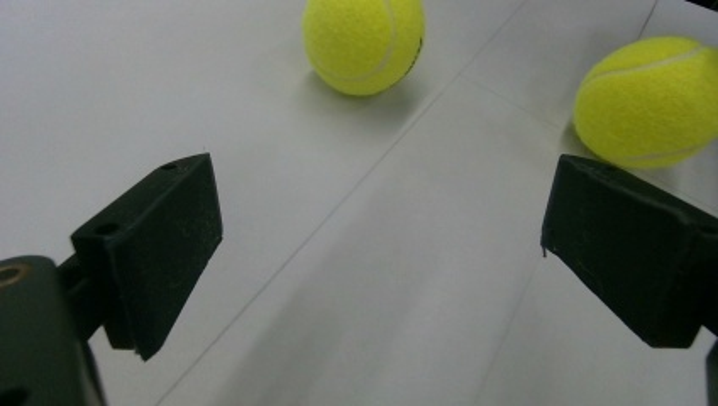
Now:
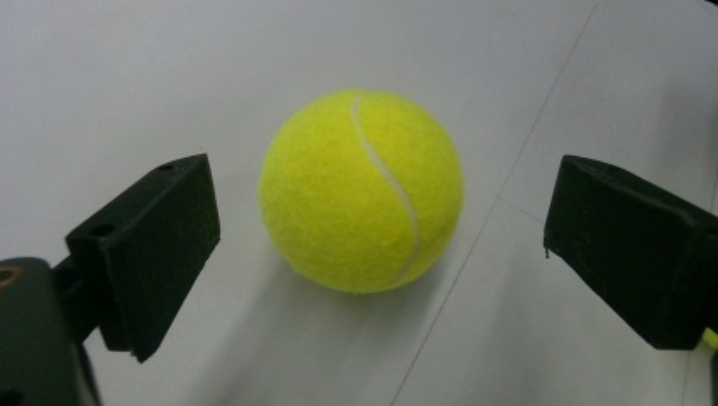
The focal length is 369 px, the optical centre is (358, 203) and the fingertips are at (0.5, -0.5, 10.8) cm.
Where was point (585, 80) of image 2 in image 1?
[532, 18]
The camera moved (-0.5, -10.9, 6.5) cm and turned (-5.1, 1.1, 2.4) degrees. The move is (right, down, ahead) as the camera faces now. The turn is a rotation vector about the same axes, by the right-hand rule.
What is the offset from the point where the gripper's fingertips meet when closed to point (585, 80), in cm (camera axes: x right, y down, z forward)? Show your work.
Match in image 1: (532, 18)
Lens distortion: small
Without the rotation = (532, 18) rotated by (5.1, -1.1, -2.4) degrees = (523, -31)
Parallax in y = -31 − 80 = -111 px
Pixels from centre = -31 − 203 = -234 px
Depth = (focal length × move down − pixels from centre × move ahead) ÷ parallax = (369 × (-10.9) − (-234) × 6.5) ÷ (-111) = (-4022.1 − (-1521)) ÷ (-111) = -2501.1 ÷ (-111) = 22.5 cm
Right of the camera ≈ 14.0 cm
Down from the camera ≈ -7.6 cm
From the fingertips = (right, down, depth) − fingertips = (14.0, -7.6, 22.5) − (0.5, -0.5, 10.8) = (13.5, -7.1, 11.7) cm
Between the fingers? no
